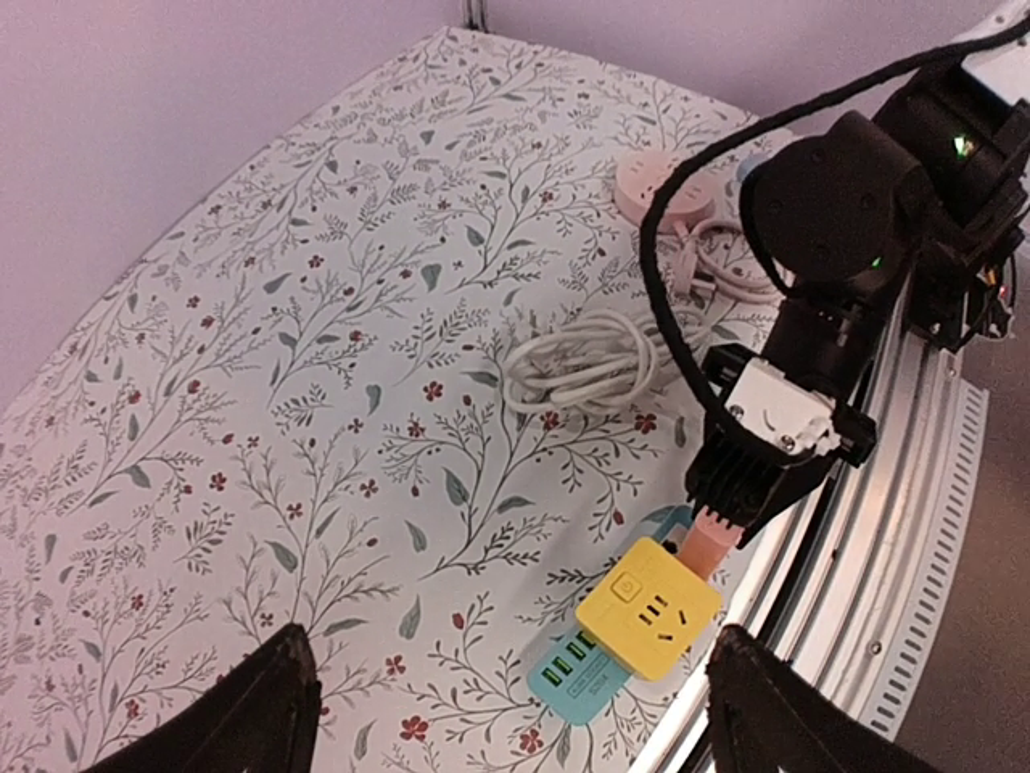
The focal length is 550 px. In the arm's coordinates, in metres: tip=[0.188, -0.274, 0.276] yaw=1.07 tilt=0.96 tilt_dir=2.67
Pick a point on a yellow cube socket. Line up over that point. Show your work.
Yellow cube socket: at (649, 611)
Spot straight below the gripper: (527, 667)
Gap right in the image ≈ 0.064 m
Gap up in the image ≈ 0.027 m
Image right, in the arm's axes = (cos(yaw), sin(yaw)) = (cos(1.07), sin(1.07)) = (0.480, 0.877)
Image up, in the arm's axes = (-sin(yaw), cos(yaw)) = (-0.877, 0.480)
Move = gap right × image right + gap up × image up = 0.064 × (0.480, 0.877) + 0.027 × (-0.877, 0.480) = (0.007, 0.069) m
Goal = tip + move = (0.188, -0.274) + (0.007, 0.069) = (0.195, -0.205) m
Length of the move = √(0.007² + 0.069²) = 0.069 m
Lined up before moving (within 0.02 m)? 0.069 ≥ 0.02, so no
